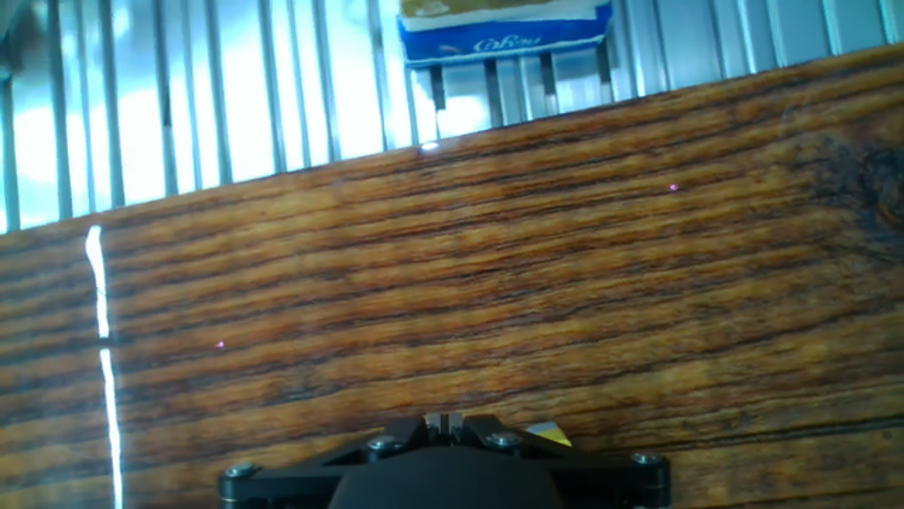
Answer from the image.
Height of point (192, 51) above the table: 0.0 cm
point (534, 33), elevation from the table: 3.6 cm
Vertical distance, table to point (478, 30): 4.9 cm
